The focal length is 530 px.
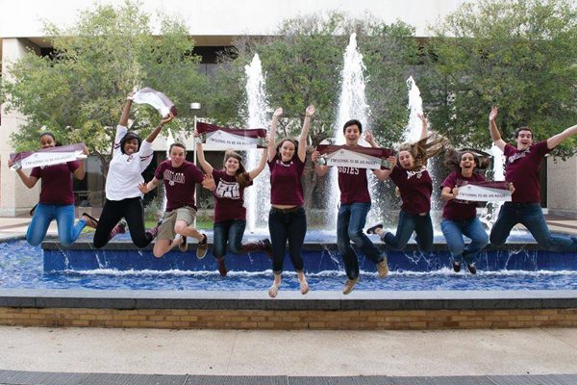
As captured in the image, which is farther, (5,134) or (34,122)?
(5,134)

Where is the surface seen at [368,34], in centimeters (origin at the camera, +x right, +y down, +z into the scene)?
(369, -726, 2447)

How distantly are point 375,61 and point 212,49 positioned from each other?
609 inches

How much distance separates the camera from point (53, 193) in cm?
775

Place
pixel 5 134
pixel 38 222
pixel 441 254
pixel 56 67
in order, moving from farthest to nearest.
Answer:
1. pixel 5 134
2. pixel 56 67
3. pixel 441 254
4. pixel 38 222

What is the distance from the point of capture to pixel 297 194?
21.3 feet

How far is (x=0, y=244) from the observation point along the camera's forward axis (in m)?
15.0

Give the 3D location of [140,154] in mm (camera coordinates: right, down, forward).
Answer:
(-2087, -537, 7535)

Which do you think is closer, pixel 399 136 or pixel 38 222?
pixel 38 222

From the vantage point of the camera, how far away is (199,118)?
94.0 feet

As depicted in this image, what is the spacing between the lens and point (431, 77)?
26.9m

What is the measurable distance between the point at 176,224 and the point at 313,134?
16.0 metres

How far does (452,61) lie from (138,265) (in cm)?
1927

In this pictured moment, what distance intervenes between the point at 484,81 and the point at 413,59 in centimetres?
361

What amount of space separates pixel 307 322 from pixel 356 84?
17627 millimetres

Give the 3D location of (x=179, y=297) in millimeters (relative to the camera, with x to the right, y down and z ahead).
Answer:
(-1334, 1287, 6516)

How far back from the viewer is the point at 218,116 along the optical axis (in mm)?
26734

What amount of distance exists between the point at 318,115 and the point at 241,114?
5.25m

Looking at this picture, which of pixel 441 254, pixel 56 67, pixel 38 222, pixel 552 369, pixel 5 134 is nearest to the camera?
pixel 552 369

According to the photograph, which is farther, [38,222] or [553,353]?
[38,222]

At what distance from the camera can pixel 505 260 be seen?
10984 mm

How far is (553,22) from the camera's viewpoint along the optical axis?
2336 centimetres

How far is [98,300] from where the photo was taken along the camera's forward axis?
652cm
